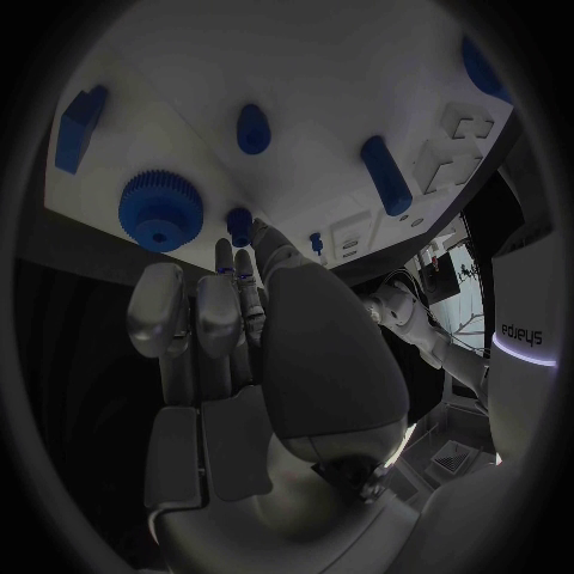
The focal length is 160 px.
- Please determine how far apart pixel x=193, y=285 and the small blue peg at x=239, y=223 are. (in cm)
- 16.6 centimeters
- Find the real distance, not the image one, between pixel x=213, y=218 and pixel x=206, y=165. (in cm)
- 4.7 centimeters
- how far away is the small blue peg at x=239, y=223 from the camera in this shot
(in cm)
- 12.1 centimeters
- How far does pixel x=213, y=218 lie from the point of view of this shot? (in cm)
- 12.4 centimeters
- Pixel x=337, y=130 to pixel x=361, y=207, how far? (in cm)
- 11.1 centimeters
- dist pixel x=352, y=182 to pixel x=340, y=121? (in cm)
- 4.7 centimeters
